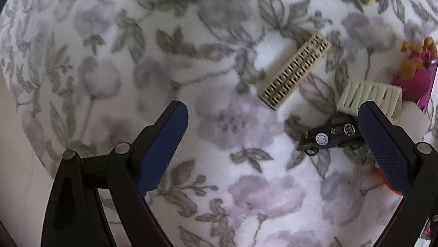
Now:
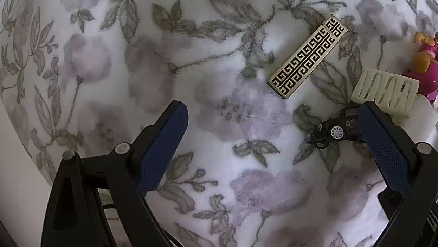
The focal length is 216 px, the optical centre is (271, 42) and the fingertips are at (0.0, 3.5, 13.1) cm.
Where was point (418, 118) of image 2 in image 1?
[409, 124]
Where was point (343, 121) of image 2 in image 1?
[328, 129]
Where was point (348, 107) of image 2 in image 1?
[335, 116]
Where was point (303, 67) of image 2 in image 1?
[290, 81]
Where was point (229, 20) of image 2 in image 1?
[223, 42]
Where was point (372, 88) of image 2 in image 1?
[355, 98]
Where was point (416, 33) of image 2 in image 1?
[403, 42]
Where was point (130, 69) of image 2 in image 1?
[138, 87]
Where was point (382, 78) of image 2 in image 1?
[365, 87]
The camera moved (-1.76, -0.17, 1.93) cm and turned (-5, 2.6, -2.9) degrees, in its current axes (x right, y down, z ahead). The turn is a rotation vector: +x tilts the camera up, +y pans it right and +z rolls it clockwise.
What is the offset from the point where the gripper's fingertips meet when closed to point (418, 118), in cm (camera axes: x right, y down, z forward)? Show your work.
Match in image 1: (409, 124)
Lens distortion: too large to triangulate
Depth ≈ 15.4 cm
Right of the camera ≈ 13.4 cm
Down from the camera ≈ 6.9 cm
From the fingertips = (right, down, depth) − fingertips = (13.4, 6.9, 15.4) − (0.0, 3.5, 13.1) = (13.4, 3.4, 2.3) cm
Is that point where the fingertips would close? no
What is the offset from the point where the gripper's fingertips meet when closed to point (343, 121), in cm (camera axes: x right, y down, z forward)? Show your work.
Match in image 1: (328, 129)
Lens distortion: large, but it mostly cancels out here
Without the rotation = (328, 129) rotated by (5, -2.6, 2.9) degrees = (312, 109)
Disparity in x = 312 − 343 = -31 px
Pixels from centre = 312 − 271 = 41 px
Depth = (focal length × move right − pixels from centre × move ahead) ÷ disparity = (216 × (-1.76) − 41 × 1.93) ÷ (-31) = (-380.16 − 79.13) ÷ (-31) = -459.29 ÷ (-31) = 14.8 cm
Right of the camera ≈ 5.4 cm
Down from the camera ≈ 5.9 cm
From the fingertips = (right, down, depth) − fingertips = (5.4, 5.9, 14.8) − (0.0, 3.5, 13.1) = (5.4, 2.4, 1.7) cm
Is that point where the fingertips would close? no
